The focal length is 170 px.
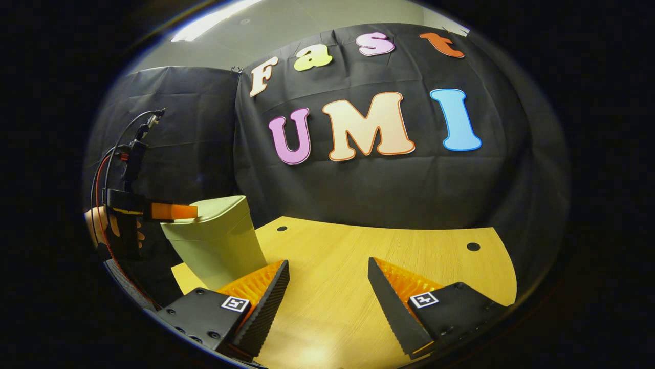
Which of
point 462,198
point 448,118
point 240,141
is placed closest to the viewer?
point 448,118

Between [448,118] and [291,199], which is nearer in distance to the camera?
[448,118]

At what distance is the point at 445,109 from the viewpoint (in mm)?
420

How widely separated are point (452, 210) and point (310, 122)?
2.522ft

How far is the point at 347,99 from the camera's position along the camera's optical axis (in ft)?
1.94

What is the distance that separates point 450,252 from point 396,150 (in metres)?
0.48

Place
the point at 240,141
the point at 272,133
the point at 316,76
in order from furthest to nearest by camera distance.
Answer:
the point at 240,141, the point at 272,133, the point at 316,76

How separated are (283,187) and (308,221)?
0.868 ft

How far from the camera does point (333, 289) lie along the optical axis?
41.5cm

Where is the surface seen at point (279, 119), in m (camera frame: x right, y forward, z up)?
(-0.242, 0.785, 0.495)

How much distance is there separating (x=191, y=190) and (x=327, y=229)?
0.90 metres

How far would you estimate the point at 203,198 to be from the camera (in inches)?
36.38

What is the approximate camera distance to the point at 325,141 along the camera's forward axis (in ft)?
2.36

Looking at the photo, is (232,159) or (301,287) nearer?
(301,287)

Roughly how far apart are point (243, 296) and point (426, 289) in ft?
0.39

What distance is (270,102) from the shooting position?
78.6cm

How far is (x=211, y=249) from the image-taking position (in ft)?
0.90

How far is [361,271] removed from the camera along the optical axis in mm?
476

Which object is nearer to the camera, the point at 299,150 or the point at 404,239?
the point at 404,239

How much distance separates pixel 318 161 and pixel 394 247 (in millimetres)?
540

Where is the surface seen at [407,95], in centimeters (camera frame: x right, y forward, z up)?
(31.6, 47.3, 45.8)

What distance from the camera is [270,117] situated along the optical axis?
82.0 cm

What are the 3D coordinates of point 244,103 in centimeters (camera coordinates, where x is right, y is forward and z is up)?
(-55.6, 89.2, 76.3)
